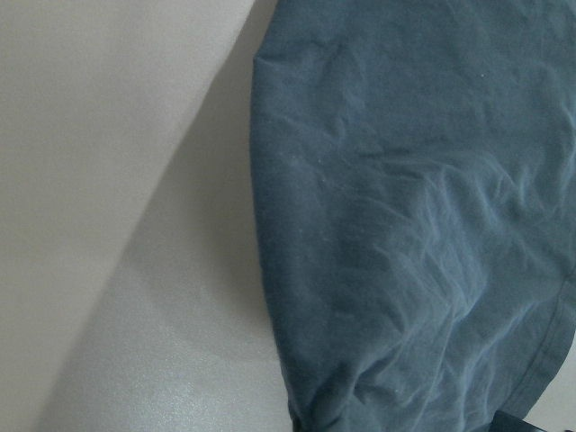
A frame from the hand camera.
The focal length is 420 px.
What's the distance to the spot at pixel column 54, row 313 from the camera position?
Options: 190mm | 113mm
190mm
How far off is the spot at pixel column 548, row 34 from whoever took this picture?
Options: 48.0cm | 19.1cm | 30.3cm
30.3cm
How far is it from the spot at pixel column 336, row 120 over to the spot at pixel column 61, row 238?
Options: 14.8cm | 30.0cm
14.8cm
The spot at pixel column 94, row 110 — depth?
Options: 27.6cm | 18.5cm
18.5cm
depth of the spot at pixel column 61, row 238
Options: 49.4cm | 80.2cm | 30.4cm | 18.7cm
18.7cm
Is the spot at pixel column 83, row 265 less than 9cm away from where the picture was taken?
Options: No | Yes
No
